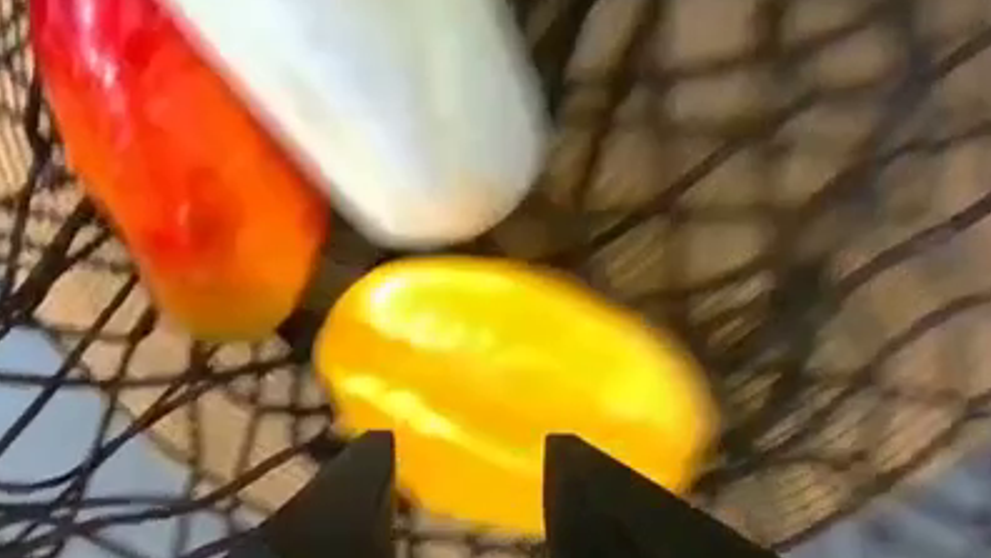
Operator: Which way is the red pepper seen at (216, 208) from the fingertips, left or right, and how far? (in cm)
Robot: Approximately 5.3 centimetres left.
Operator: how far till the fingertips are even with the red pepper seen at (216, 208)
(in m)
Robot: That'd be 0.091 metres.
